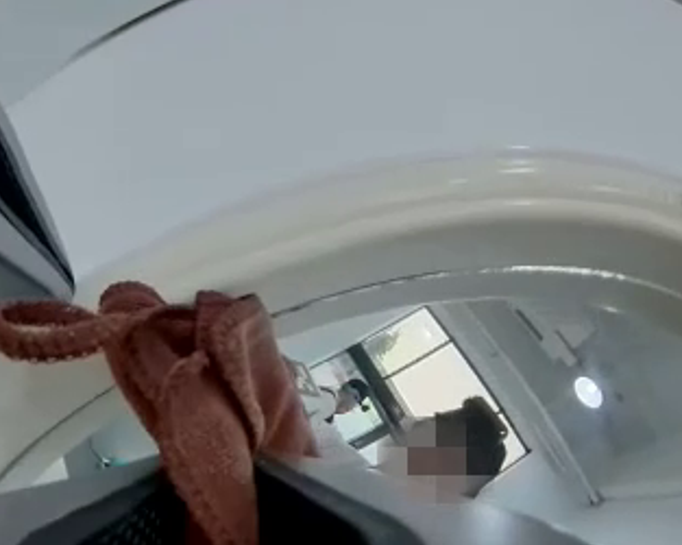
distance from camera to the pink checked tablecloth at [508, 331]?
I'd need a view that shows the pink checked tablecloth, and this one doesn't.
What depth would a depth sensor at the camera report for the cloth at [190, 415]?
7.8cm
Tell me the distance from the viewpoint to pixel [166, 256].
13.2cm
